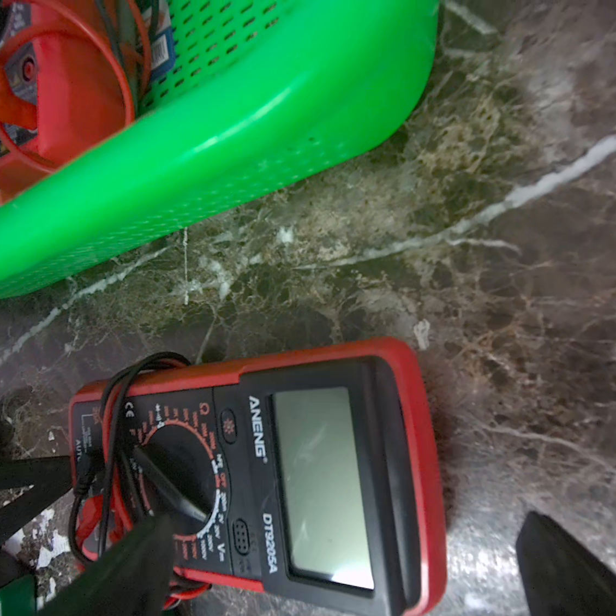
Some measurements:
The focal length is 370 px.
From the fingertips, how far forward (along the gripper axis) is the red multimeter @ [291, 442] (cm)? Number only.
3.4
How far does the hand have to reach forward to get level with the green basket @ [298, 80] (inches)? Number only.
0.3
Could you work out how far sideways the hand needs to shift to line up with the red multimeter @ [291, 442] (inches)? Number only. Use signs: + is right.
-0.7
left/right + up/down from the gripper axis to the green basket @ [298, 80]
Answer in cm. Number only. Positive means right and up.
-0.8, 9.5
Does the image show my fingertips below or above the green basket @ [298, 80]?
below
